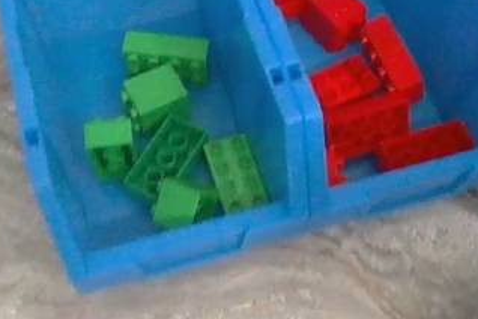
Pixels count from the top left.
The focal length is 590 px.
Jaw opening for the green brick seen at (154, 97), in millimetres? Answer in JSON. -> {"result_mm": 45}
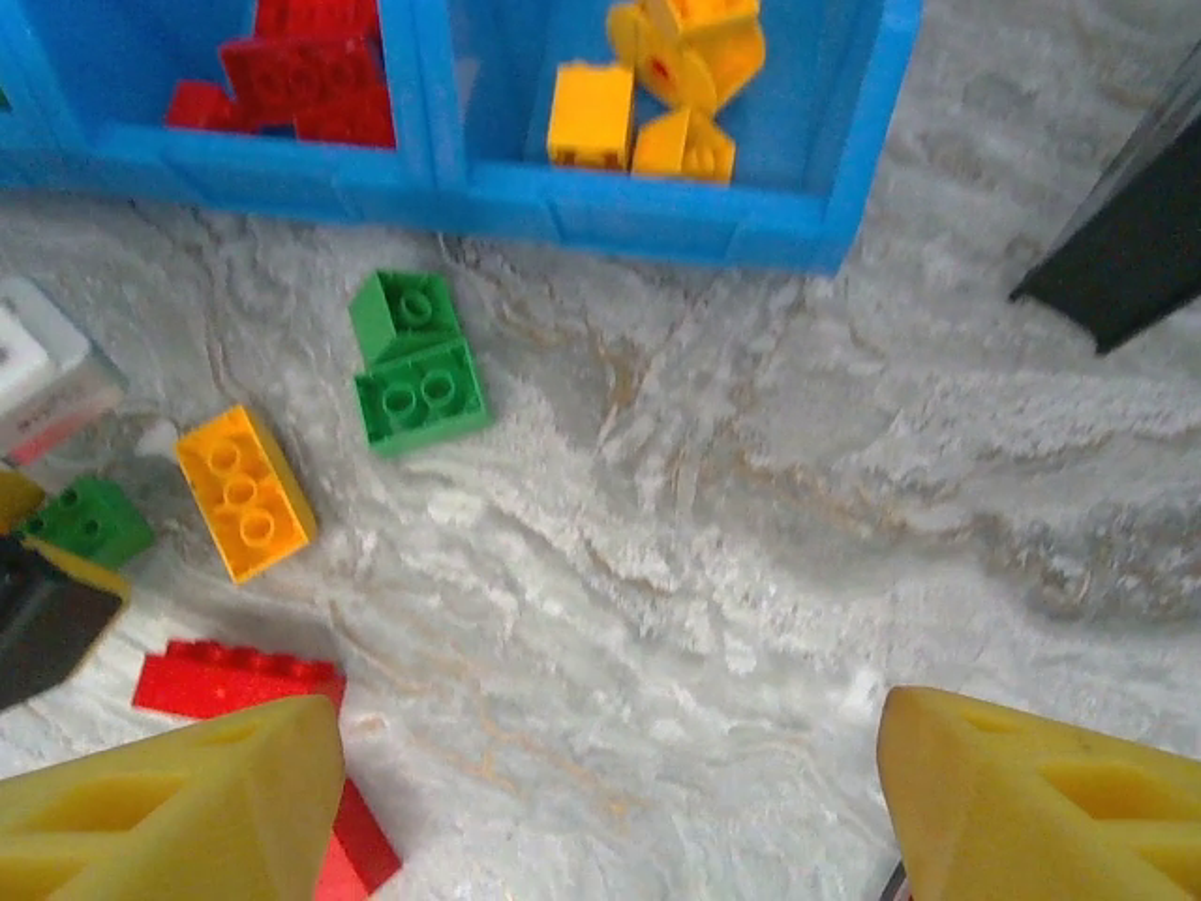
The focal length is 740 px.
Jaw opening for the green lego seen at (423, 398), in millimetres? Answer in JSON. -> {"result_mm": 46}
